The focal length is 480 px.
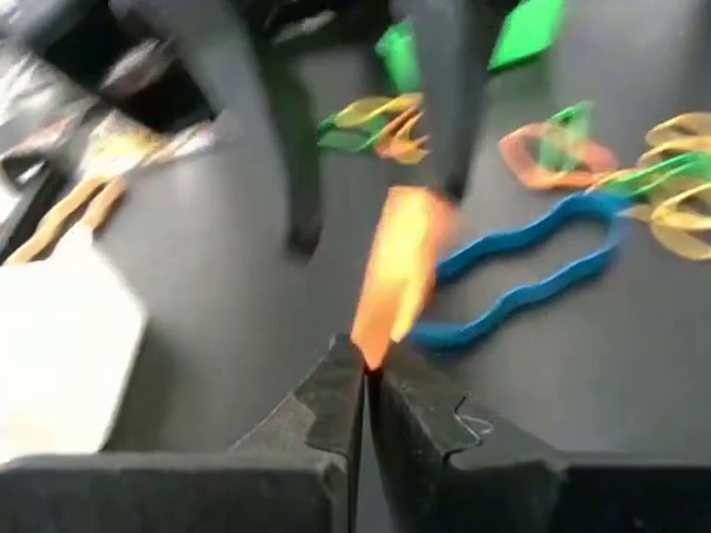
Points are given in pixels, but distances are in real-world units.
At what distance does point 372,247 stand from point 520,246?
0.097 m

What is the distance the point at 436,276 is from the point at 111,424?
0.751 feet

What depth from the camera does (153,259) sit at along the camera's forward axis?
1.280ft

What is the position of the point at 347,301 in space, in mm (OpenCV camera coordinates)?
(-6, 23, 315)

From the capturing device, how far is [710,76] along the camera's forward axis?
0.361 m

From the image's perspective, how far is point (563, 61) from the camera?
41.5cm

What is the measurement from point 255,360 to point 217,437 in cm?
5.2

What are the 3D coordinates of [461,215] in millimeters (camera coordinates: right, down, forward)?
(72, -35, 338)

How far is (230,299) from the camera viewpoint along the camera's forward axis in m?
0.342

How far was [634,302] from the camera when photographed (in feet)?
0.881

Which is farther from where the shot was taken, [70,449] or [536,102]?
[536,102]

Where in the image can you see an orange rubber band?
(399, 282)

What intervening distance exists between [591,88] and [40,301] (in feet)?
1.475

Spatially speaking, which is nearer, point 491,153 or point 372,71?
point 491,153

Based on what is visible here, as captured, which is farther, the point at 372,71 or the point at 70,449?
the point at 372,71

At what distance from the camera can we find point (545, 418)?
24.2 centimetres

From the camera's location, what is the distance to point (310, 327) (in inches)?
12.17

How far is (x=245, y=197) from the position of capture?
0.411 meters
